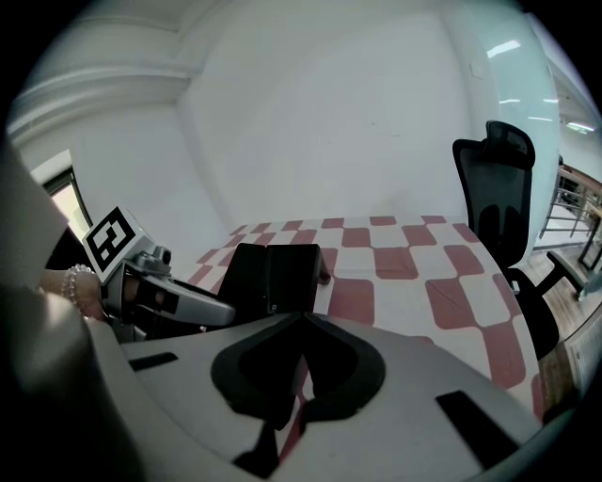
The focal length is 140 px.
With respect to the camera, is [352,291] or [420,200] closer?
[352,291]

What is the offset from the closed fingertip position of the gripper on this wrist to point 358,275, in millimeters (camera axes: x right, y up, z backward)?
(104, -6, -128)

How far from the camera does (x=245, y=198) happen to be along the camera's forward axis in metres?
1.189

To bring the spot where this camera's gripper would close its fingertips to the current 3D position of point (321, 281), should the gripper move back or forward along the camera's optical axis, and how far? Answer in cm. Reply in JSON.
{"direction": "forward", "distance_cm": 11.9}

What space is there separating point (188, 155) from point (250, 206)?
34.86 inches

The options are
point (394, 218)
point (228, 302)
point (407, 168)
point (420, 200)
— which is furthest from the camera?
point (420, 200)

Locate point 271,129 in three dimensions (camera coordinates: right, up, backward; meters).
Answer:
(-0.210, 0.746, -0.797)

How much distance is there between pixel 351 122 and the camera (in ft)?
2.140

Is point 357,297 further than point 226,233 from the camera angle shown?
No

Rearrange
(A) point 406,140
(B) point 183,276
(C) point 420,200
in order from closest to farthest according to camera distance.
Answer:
1. (B) point 183,276
2. (A) point 406,140
3. (C) point 420,200

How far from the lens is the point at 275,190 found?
1.058m

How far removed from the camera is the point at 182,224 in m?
1.105

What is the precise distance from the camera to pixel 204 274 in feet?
1.181

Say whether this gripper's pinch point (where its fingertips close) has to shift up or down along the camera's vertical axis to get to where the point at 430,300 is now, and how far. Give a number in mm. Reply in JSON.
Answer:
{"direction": "down", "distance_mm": 32}

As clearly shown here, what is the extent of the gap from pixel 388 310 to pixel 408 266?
9.5 cm

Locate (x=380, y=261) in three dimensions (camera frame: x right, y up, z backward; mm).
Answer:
(144, -37, -246)

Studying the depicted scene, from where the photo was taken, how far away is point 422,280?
186mm

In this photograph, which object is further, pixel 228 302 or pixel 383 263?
pixel 383 263

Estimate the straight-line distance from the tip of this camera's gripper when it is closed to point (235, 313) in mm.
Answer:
80

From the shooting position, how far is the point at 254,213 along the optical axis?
1255mm

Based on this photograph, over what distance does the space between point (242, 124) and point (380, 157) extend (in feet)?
3.184

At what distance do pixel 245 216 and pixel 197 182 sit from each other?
26.02 inches

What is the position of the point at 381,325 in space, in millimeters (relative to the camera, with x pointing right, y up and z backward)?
(102, -109, -156)

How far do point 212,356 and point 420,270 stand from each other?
285 millimetres

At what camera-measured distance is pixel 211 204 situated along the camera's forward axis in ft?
4.571

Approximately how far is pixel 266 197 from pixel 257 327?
1152 mm

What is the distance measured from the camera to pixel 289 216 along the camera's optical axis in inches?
45.56
